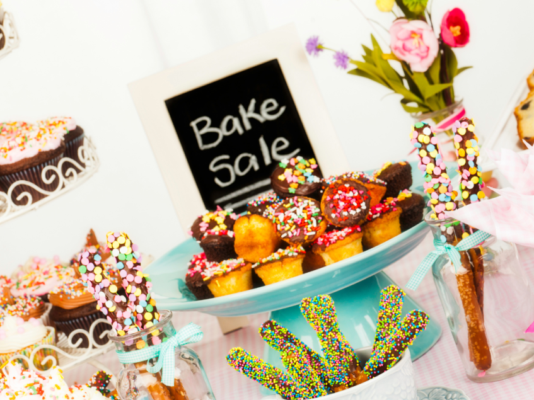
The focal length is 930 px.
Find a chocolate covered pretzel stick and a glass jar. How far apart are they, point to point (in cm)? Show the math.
Chocolate covered pretzel stick: pixel (331, 341), depth ≈ 69.4 cm
Glass jar: pixel (488, 309), depth ≈ 76.6 cm
Gap in the image plane ≈ 12.9 cm
Depth gap = 76.6 - 69.4 = 7.2 cm
Straight-line distance = √(gap in the image plane² + depth gap²) = √(12.9² + 7.2²) = 14.8 cm
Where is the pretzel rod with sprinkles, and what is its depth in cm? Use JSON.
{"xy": [433, 172], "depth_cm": 73.4}
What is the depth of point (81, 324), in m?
1.073
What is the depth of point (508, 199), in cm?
69.6
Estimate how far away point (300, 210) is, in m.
0.886
